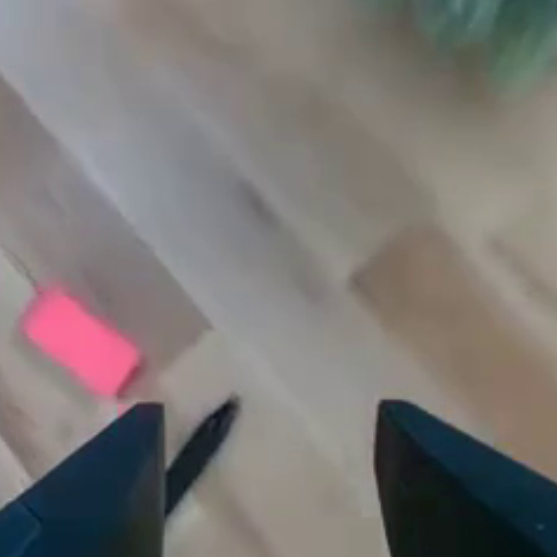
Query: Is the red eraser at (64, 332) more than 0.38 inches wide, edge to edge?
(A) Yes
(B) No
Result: A
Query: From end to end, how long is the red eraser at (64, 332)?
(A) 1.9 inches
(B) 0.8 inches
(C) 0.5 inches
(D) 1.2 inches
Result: A
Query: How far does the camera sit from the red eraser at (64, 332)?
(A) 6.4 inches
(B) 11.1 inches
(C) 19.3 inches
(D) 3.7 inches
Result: B
